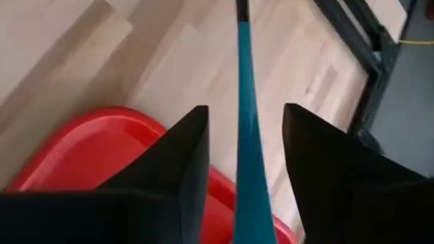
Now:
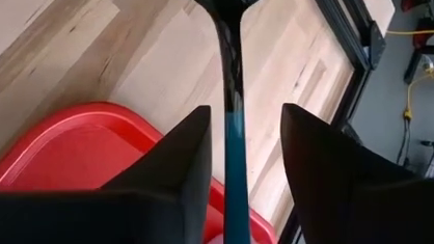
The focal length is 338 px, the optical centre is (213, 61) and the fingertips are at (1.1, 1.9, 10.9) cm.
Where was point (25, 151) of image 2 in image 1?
[51, 152]
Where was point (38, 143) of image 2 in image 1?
[63, 145]
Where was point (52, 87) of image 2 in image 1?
[75, 96]
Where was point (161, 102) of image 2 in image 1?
[175, 107]
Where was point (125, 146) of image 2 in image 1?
[139, 148]
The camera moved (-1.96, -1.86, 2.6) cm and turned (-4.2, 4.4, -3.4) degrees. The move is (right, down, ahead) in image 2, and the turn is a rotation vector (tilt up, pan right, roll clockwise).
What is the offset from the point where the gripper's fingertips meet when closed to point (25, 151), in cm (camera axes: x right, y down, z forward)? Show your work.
In image 1: (51, 152)
Lens distortion: small
With the camera's turn undone = (51, 152) rotated by (4.2, -4.4, 3.4) degrees = (16, 118)
Parallax in y = 118 − 151 = -33 px
Pixels from centre = 118 − 61 = 57 px
Depth = (focal length × move down − pixels from centre × move ahead) / parallax = (338 × (-1.86) − 57 × 2.6) / (-33) = (-628.68 − 148.2) / (-33) = -776.88 / (-33) = 23.5 cm
Right of the camera = (x − centre x) × depth / focal length = (25 − 213) × 23.5 / 338 = -13.1 cm
Down from the camera = (y − centre y) × depth / focal length = (151 − 61) × 23.5 / 338 = 6.3 cm
Offset = (right, down, depth) − fingertips = (-13.1, 6.3, 23.5) − (1.1, 1.9, 10.9) = (-14.2, 4.4, 12.6) cm
Would the fingertips close on that exact spot? no
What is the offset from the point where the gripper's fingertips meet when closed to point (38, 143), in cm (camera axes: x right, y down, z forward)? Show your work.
In image 1: (63, 145)
Lens distortion: small
With the camera's turn undone = (63, 145) rotated by (4.2, -4.4, 3.4) degrees = (29, 112)
Parallax in y = 112 − 143 = -31 px
Pixels from centre = 112 − 61 = 51 px
Depth = (focal length × move down − pixels from centre × move ahead) / parallax = (338 × (-1.86) − 51 × 2.6) / (-31) = (-628.68 − 132.6) / (-31) = -761.28 / (-31) = 24.6 cm
Right of the camera = (x − centre x) × depth / focal length = (38 − 213) × 24.6 / 338 = -12.7 cm
Down from the camera = (y − centre y) × depth / focal length = (143 − 61) × 24.6 / 338 = 6.0 cm
Offset = (right, down, depth) − fingertips = (-12.7, 6.0, 24.6) − (1.1, 1.9, 10.9) = (-13.8, 4.1, 13.7) cm
Would the fingertips close on that exact spot? no
